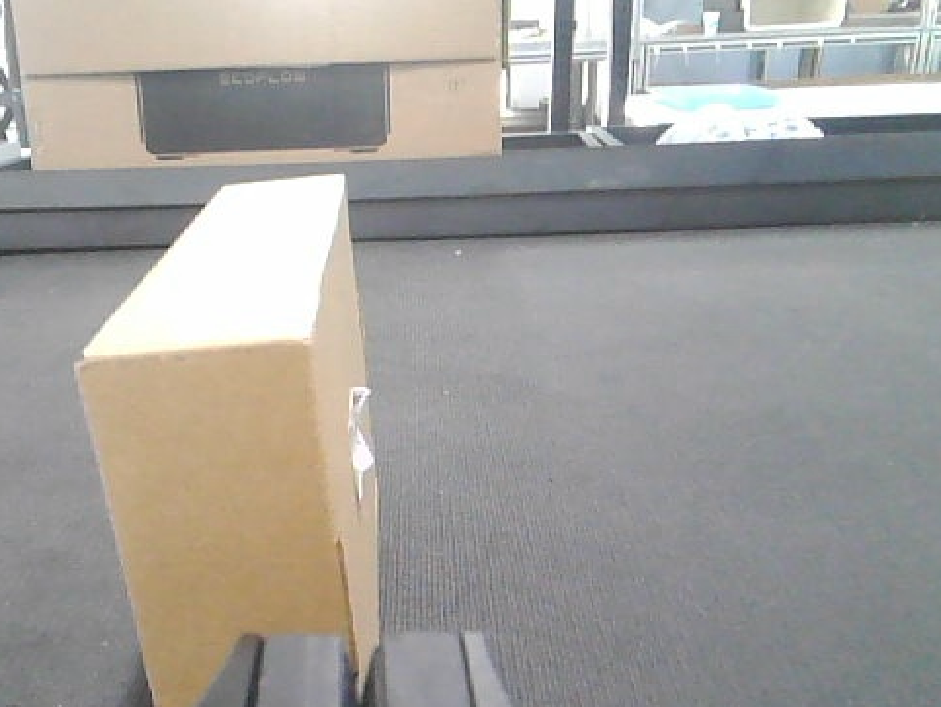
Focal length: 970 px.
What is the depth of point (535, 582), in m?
0.404
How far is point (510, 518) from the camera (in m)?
0.455
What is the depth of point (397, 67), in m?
0.942
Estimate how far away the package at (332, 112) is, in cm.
98.7
